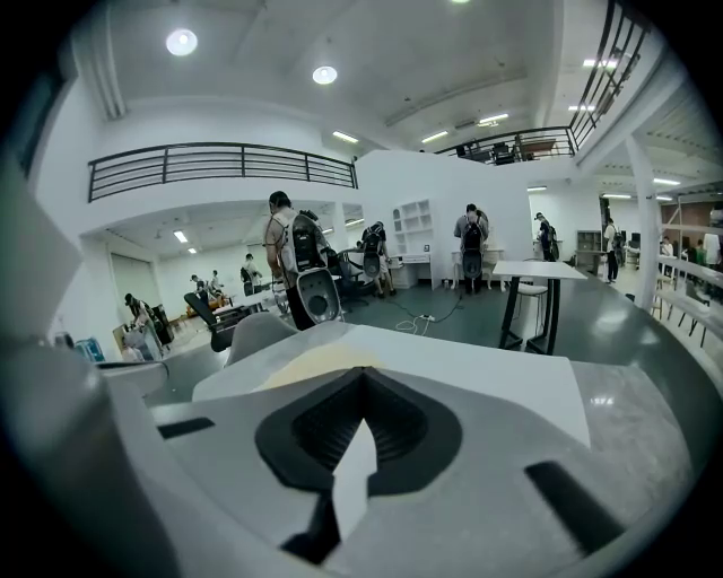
**Locate any pants with one point.**
321,357

